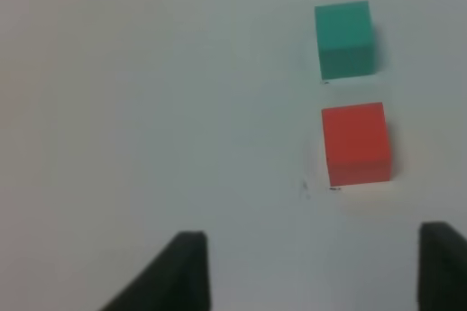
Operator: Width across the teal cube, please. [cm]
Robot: approximately 4.0 cm
